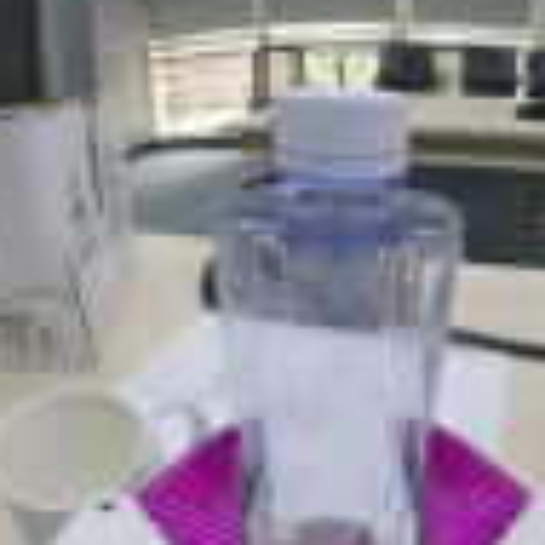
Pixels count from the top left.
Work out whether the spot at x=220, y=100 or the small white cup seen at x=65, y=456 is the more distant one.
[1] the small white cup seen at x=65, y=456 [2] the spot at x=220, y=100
[2]
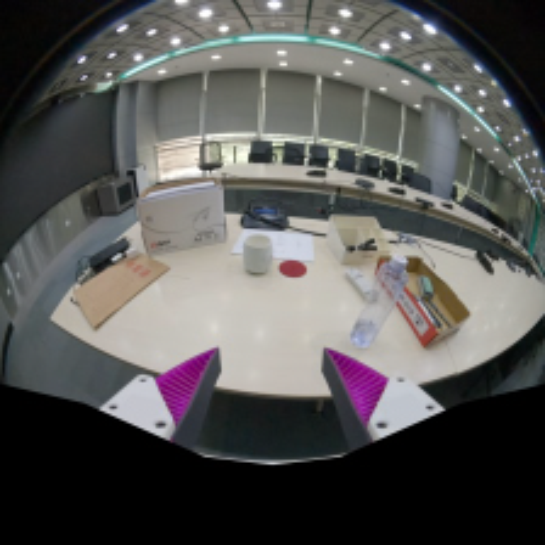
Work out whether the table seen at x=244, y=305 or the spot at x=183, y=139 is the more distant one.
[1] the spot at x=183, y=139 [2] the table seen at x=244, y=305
[1]
